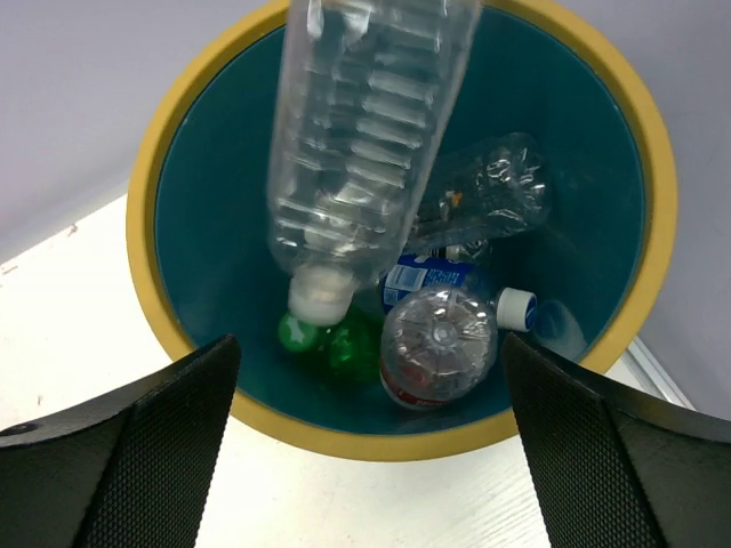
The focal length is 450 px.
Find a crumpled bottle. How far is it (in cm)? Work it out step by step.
Pixel: (493, 188)
Endpoints: (454, 155), (487, 242)
Size in pixels = √((487 − 454)² + (242 − 155)²) = 93 px
Real size ≈ 6.6 cm
Distance from the camera = focal length × real size ÷ size in pixels = 450 × 6.6 ÷ 93 = 31.9 cm
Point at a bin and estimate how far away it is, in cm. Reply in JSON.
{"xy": [143, 240], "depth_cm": 20.5}
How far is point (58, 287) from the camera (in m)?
0.52
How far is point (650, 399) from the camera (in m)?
0.09
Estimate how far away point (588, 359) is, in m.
0.17
